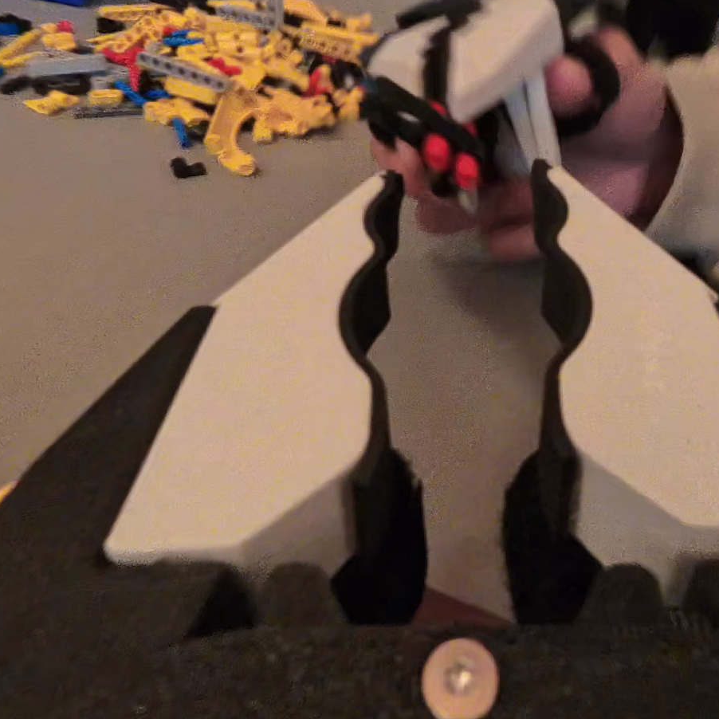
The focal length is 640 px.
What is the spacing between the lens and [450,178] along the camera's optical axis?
0.144 m

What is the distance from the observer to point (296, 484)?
0.075 metres

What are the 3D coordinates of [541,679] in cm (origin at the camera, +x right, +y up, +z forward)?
(1.5, -2.4, 5.4)

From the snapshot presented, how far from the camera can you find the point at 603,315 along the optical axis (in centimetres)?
8.8

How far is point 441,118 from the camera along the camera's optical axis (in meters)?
0.141

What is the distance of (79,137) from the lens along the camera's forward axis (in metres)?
0.340

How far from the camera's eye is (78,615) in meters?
0.069

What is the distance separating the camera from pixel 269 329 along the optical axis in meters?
0.094

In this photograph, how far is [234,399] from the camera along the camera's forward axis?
0.085 metres

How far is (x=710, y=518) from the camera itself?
6.5cm
